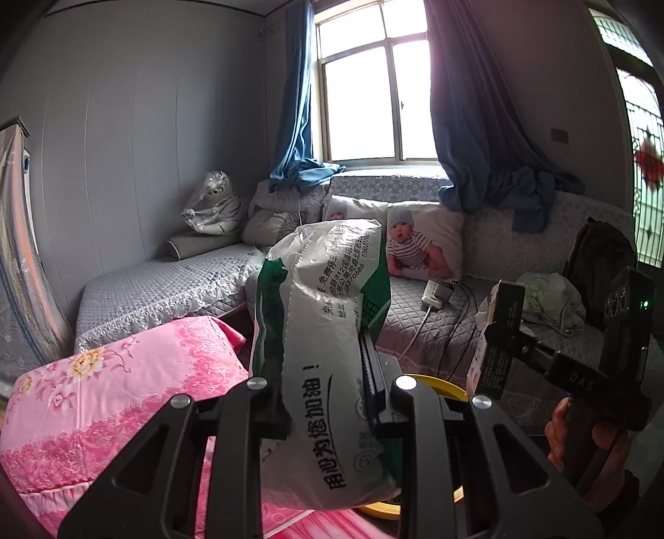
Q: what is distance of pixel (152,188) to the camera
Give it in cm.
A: Pixel (152,188) sits about 153.1cm away.
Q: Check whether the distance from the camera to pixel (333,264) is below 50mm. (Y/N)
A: N
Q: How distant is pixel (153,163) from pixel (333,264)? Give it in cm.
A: Roughly 210.8cm in a straight line.
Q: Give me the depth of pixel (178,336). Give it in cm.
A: About 49.4cm from the camera.
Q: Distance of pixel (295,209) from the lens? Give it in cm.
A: The depth is 173.0cm.
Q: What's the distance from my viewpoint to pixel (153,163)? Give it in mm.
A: Close to 1482mm.
